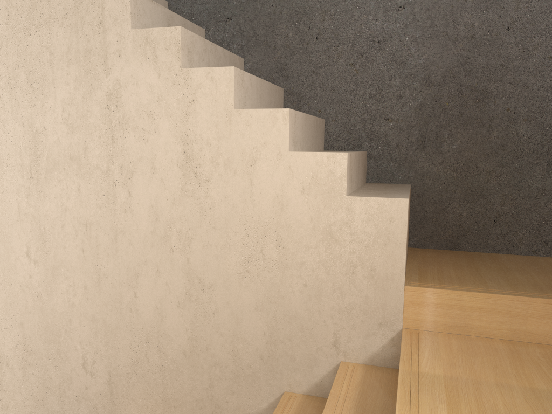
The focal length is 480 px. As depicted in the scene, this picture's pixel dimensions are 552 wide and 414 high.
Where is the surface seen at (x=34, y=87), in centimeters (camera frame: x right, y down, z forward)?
(-119, -59, 236)

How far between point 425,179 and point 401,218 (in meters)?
0.81

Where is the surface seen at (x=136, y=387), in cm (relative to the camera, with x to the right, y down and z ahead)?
(-70, 90, 239)

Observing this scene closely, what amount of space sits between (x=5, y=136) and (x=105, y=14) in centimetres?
83

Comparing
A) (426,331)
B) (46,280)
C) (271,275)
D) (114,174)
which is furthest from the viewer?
(46,280)

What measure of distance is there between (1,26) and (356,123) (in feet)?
6.22

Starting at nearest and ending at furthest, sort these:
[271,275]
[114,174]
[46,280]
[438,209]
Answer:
[271,275], [114,174], [46,280], [438,209]

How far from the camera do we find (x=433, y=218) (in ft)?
8.75

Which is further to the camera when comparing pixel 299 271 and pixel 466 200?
pixel 466 200

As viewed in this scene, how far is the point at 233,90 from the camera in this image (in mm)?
2071

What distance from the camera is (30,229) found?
97.0 inches

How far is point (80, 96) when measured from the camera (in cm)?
229

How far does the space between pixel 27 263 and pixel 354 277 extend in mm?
1703

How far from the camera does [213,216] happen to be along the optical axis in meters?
2.17

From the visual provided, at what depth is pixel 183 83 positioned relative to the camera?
6.99ft

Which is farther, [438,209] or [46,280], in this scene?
[438,209]

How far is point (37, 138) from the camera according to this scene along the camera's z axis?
2.39 meters

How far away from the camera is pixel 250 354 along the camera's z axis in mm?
2194

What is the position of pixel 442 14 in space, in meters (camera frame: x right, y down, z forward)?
(0.88, -1.02, 2.53)

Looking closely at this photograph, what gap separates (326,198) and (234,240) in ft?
1.51

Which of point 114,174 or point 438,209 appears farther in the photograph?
point 438,209

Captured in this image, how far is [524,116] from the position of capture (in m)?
2.48

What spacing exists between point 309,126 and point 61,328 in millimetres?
1649
